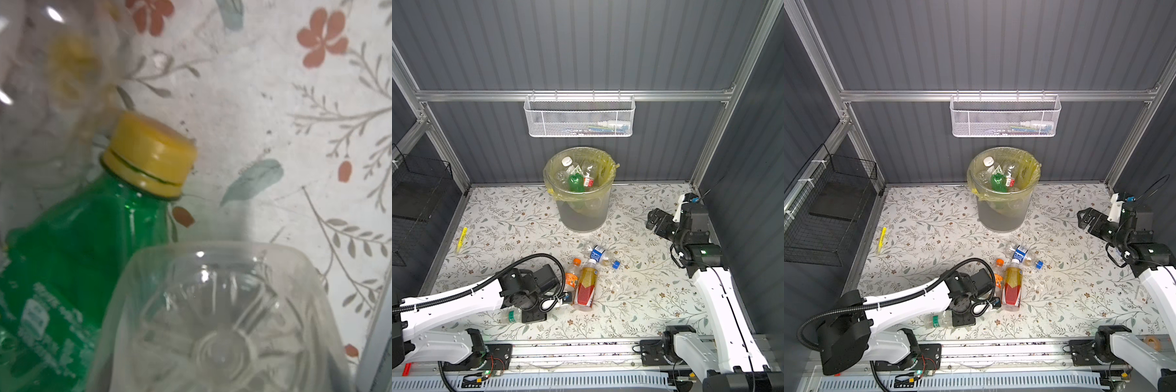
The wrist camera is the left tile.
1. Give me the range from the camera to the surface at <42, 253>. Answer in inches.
approximately 4.8 inches
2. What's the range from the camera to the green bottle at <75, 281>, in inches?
approximately 4.6 inches
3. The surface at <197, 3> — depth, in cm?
approximately 11.4 centimetres
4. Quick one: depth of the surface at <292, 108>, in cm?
approximately 12.2 centimetres
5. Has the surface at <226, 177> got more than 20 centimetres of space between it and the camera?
no
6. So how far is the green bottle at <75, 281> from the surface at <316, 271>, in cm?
approximately 10.1 centimetres
